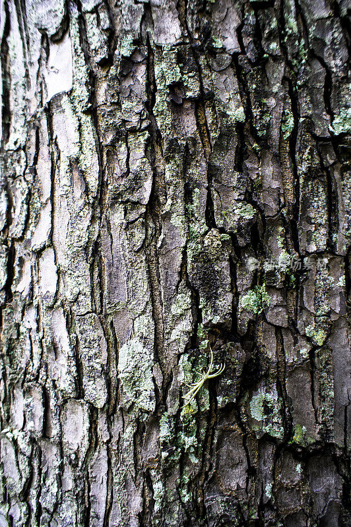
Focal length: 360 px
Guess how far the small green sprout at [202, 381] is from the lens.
around 33.1 cm

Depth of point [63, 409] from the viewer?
around 35.3 cm

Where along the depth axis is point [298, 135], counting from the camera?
around 34.3 cm

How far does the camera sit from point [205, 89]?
around 33.5 cm

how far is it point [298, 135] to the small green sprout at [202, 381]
around 25.0 cm

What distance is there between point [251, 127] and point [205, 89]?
around 5.5 cm

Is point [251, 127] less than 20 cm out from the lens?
nope

